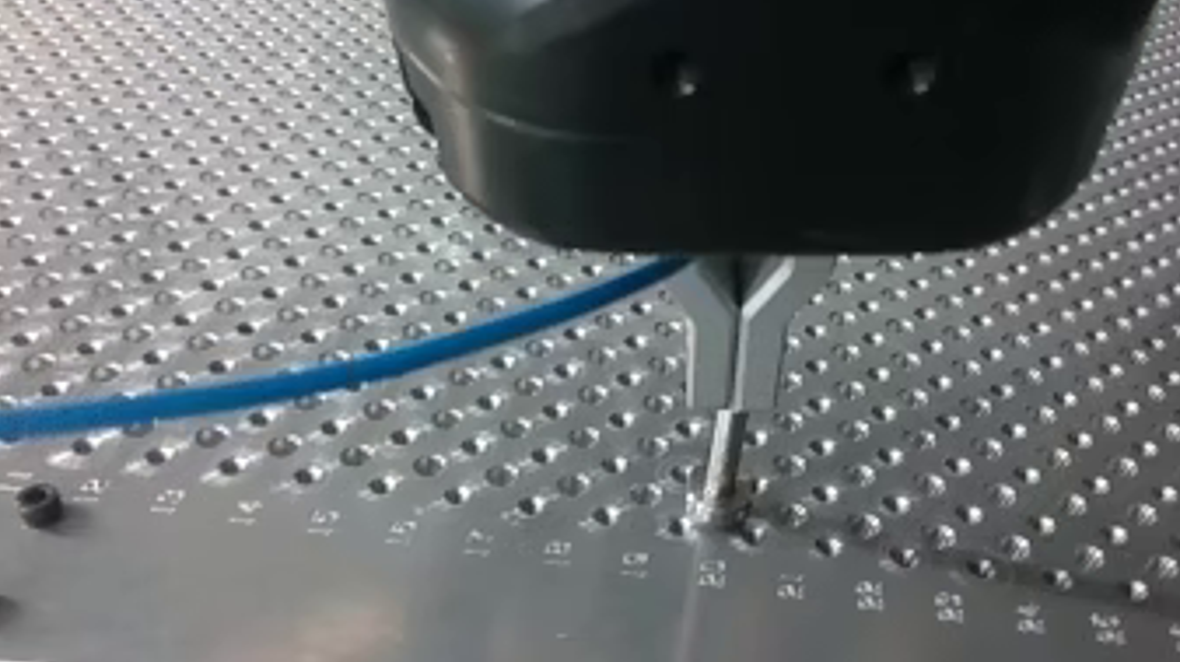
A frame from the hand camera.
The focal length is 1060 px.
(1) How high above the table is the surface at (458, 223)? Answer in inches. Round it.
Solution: about 0 in
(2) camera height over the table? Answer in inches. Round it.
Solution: about 8 in
